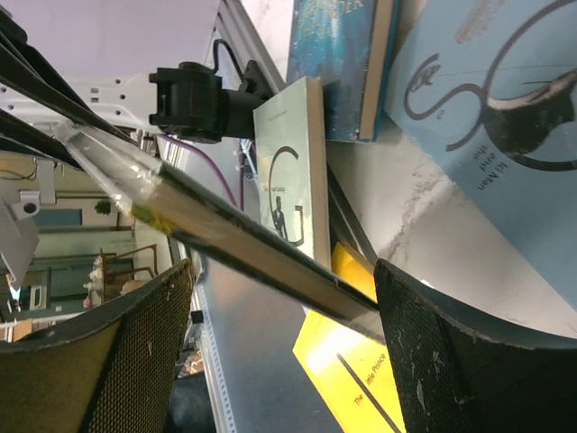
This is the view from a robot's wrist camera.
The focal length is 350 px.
[request] If the teal book near (341, 38) tows the light blue book near (483, 78) behind it, which way is the pair heading in the image, right or left?
[reply] left
[request] Which image half, right or left, should the arm drop a lid in so it is on the other side from the light blue book near (483, 78)?
[reply] left
